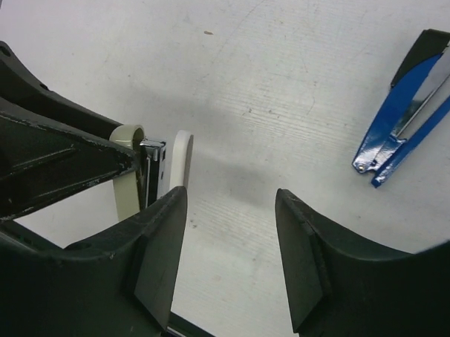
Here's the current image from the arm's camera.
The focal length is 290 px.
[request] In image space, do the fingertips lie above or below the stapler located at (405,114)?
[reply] The fingertips appear below the stapler located at (405,114) in the picture.
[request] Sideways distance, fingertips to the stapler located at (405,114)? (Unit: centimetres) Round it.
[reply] Estimate: 16 centimetres right.
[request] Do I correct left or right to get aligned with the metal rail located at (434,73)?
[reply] Should be right.
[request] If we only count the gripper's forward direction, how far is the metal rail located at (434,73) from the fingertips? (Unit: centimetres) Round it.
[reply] I'd say 14 centimetres.
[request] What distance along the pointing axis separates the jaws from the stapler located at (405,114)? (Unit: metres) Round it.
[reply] 0.12 metres more.
